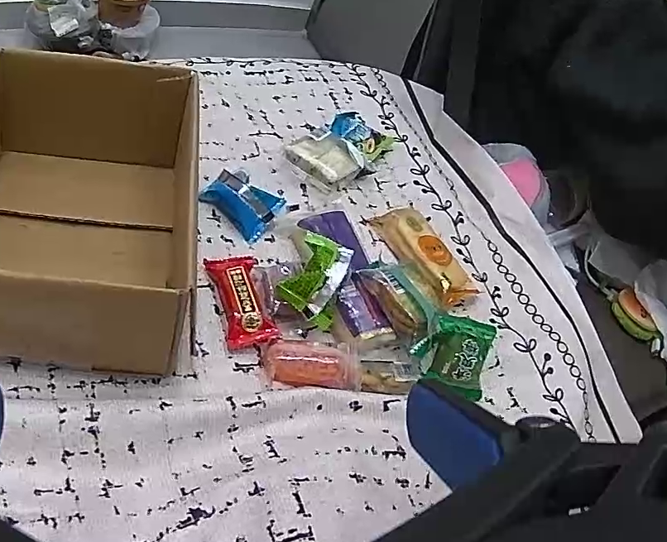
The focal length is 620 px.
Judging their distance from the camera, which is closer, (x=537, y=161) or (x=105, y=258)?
(x=105, y=258)

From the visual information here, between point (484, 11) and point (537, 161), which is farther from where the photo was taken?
point (537, 161)

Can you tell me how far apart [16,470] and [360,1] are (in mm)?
1455

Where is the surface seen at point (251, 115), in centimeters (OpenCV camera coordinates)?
(-7.4, -14.5, 55.9)

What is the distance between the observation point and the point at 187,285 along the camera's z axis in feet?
1.010

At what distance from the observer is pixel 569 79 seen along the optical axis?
515 mm

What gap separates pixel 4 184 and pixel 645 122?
1.820 ft

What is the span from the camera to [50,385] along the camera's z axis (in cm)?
34.4

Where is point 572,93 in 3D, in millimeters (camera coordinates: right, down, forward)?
(224, -155, 517)

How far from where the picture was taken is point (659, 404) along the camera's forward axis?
0.567 meters

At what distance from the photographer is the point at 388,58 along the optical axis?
142.8cm

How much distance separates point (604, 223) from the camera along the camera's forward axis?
582 mm

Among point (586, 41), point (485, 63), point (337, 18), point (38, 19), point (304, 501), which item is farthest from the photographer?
point (337, 18)

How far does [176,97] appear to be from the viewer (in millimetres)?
432

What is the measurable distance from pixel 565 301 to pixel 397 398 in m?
0.199

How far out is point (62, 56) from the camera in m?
0.393

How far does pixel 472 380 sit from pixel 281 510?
0.576 feet

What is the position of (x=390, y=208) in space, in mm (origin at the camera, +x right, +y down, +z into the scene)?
(51, -55, 550)

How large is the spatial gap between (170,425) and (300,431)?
3.17 inches

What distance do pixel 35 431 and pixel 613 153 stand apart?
52.4 cm

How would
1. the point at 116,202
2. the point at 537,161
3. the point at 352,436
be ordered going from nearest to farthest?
the point at 352,436
the point at 116,202
the point at 537,161

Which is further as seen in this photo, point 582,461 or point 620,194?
point 620,194

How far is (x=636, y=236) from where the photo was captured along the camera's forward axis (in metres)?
0.557
